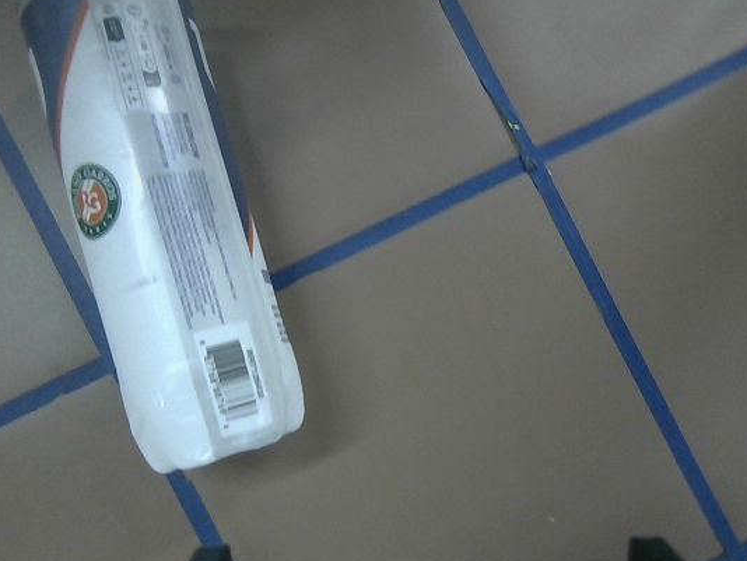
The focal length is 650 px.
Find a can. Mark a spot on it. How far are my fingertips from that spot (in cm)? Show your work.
Where the fingertips would meet: at (426, 556), depth: about 16.0 cm
Can: at (202, 354), depth: about 25.7 cm
Ahead = object depth - fingertip depth = 25.7 - 16.0 = 9.7 cm
Right of the fingertips: about -8.1 cm
Down from the fingertips: about -4.5 cm
Total distance = sqrt(ahead^2 + right^2 + down^2) = sqrt(9.7^2 + (-8.1)^2 + (-4.5)^2) = 13.4 cm
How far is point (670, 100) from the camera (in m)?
0.36
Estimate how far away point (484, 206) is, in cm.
34.5
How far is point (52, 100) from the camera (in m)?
0.26
